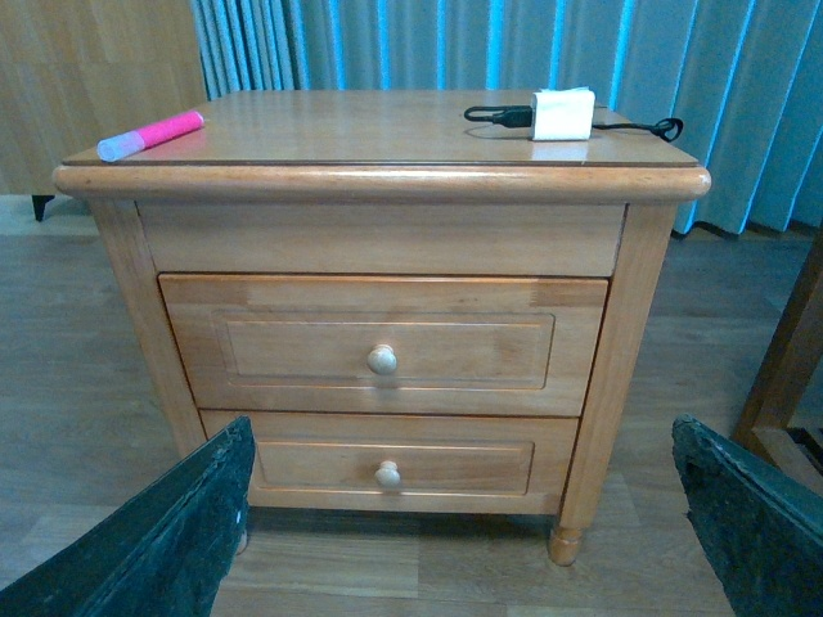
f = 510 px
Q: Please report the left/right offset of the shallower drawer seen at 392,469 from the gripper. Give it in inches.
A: Should be 1.1 inches left.
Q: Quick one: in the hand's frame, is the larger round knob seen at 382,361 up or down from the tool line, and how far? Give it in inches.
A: The gripper should go 7.3 inches down.
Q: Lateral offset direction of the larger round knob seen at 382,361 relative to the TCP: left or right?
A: Confirmed: left.
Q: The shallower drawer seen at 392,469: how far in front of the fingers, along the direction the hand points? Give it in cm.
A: It's 29.6 centimetres.
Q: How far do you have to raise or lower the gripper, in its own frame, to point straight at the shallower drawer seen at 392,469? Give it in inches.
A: The gripper should go 12.9 inches down.
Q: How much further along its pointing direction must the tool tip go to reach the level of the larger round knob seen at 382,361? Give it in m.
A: Approximately 0.286 metres.
